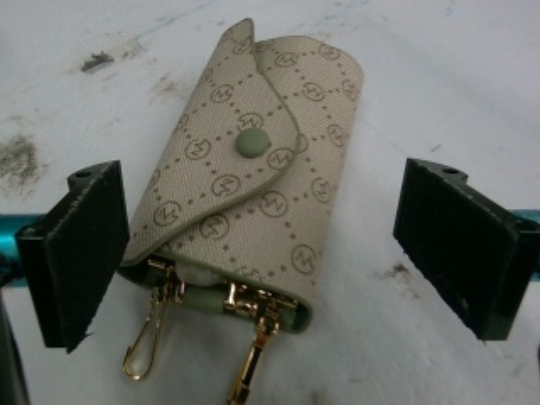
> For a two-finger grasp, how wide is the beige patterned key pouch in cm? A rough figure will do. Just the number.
6
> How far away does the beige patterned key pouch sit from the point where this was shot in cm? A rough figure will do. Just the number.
10
